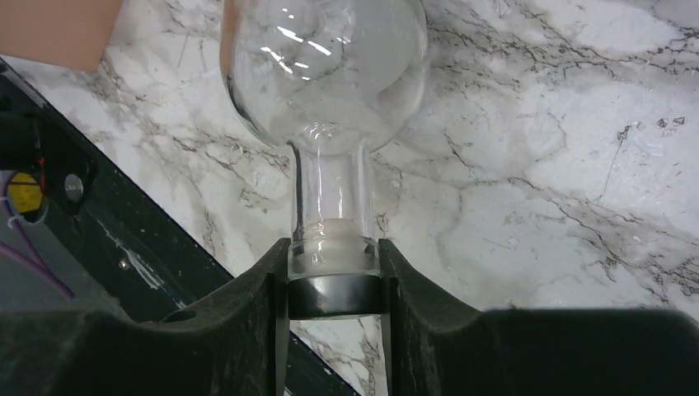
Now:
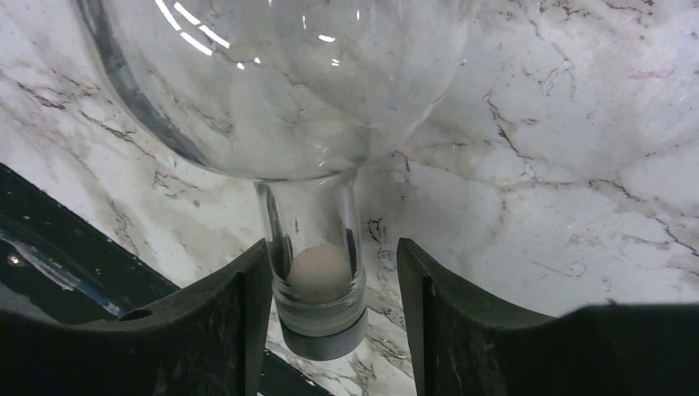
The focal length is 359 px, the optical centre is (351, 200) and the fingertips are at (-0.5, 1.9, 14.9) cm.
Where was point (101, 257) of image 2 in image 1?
[186, 260]
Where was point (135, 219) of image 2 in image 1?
[220, 225]
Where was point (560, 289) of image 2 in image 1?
[505, 258]
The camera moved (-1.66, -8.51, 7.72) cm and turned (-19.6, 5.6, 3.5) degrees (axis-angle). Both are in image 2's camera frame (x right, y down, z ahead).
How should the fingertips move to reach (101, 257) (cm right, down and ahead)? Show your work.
Match in image 1: (186, 260)
Lens distortion: small
With the camera's turn undone = (186, 260) rotated by (19.6, -5.6, -3.5) degrees = (142, 148)
Parallax in y = 148 - 257 = -109 px
Pixels from centre = 148 - 200 = -52 px
Depth = (focal length · move down - pixels from centre · move ahead) / parallax = (359 · (-8.51) - (-52) · 7.72) / (-109) = (-3055.09 - (-401.44)) / (-109) = -2653.65 / (-109) = 24.3 cm
Right of the camera ≈ -17.1 cm
Down from the camera ≈ 4.0 cm
Offset = (right, down, depth) - fingertips = (-17.1, 4.0, 24.3) - (-0.5, 1.9, 14.9) = (-16.6, 2.1, 9.4) cm
Between the fingers? no
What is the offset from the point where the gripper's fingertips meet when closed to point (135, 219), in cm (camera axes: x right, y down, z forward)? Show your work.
Match in image 1: (220, 225)
Lens distortion: small
With the camera's turn undone = (220, 225) rotated by (19.6, -5.6, -3.5) degrees = (171, 108)
Parallax in y = 108 - 219 = -111 px
Pixels from centre = 108 - 200 = -92 px
Depth = (focal length · move down - pixels from centre · move ahead) / parallax = (359 · (-8.51) - (-92) · 7.72) / (-111) = (-3055.09 - (-710.24)) / (-111) = -2344.85 / (-111) = 21.1 cm
Right of the camera = (x - centre x) · depth / focal length = (135 - 351) · 21.1 / 359 = -12.7 cm
Down from the camera = (y - centre y) · depth / focal length = (219 - 200) · 21.1 / 359 = 1.1 cm
Offset = (right, down, depth) - fingertips = (-12.7, 1.1, 21.1) - (-0.5, 1.9, 14.9) = (-12.2, -0.8, 6.2) cm
Between the fingers? no
